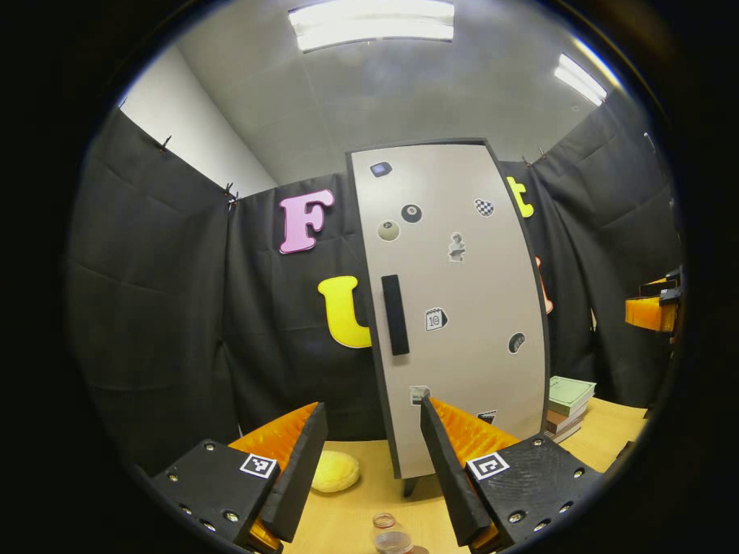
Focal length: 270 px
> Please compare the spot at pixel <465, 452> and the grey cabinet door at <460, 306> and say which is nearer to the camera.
The spot at pixel <465, 452>.
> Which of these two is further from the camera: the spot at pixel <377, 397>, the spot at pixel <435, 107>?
The spot at pixel <435, 107>.
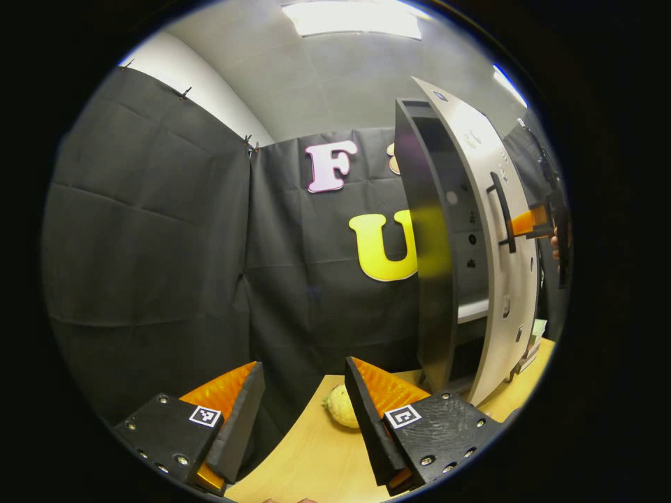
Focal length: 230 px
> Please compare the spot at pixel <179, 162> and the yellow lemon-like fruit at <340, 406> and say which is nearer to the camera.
The yellow lemon-like fruit at <340, 406>.
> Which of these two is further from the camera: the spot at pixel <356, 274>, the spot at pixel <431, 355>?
The spot at pixel <356, 274>.
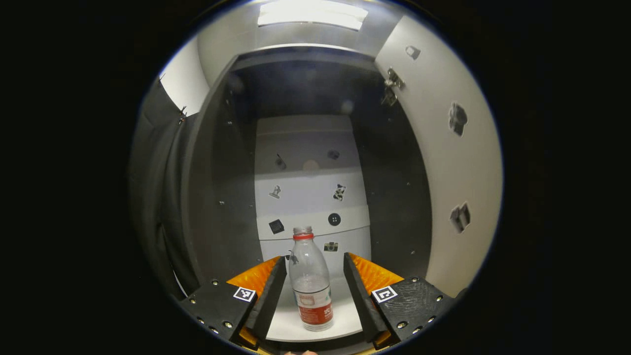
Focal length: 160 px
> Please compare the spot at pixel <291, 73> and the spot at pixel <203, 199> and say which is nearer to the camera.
The spot at pixel <203, 199>.
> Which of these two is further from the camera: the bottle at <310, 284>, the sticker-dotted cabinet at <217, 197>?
The sticker-dotted cabinet.
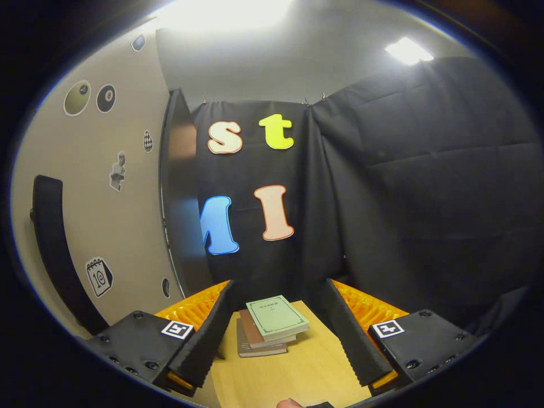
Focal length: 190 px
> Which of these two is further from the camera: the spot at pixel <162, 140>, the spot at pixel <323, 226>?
The spot at pixel <323, 226>.
